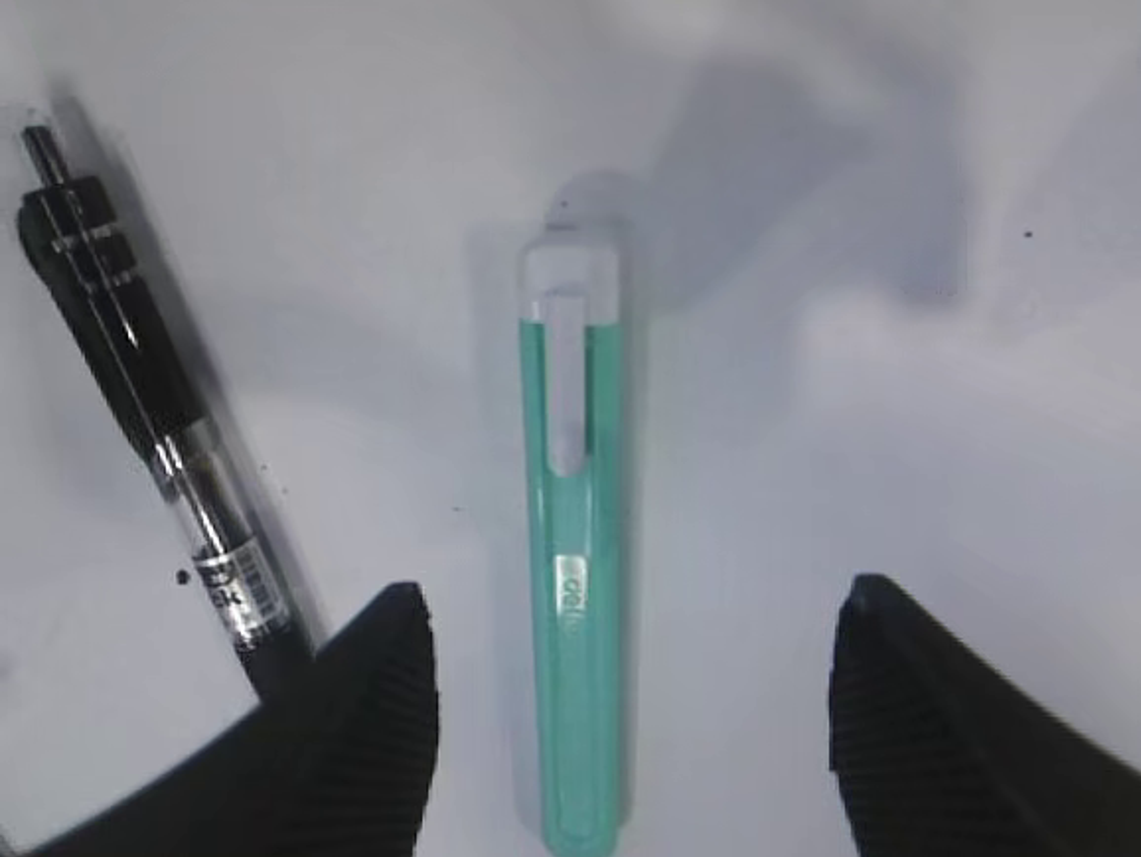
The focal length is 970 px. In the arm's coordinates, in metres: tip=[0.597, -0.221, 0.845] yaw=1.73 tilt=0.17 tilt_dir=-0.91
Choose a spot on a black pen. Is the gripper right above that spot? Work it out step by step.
Black pen: at (76, 245)
Going straight down, the gripper lands at: (661, 421)
Gap right in the image ≈ -0.091 m
Gap up in the image ≈ 0.029 m
Image right, in the arm's axes = (cos(yaw), sin(yaw)) = (cos(1.73), sin(1.73)) = (-0.159, 0.987)
Image up, in the arm's axes = (-sin(yaw), cos(yaw)) = (-0.987, -0.159)
Move = gap right × image right + gap up × image up = -0.091 × (-0.159, 0.987) + 0.029 × (-0.987, -0.159) = (-0.014, -0.094) m
Goal = tip + move = (0.597, -0.221) + (-0.014, -0.094) = (0.583, -0.315) m
Length of the move = √((-0.014)² + (-0.094)²) = 0.095 m
Lined up (within 0.02 m)? 0.095 ≥ 0.02, so no
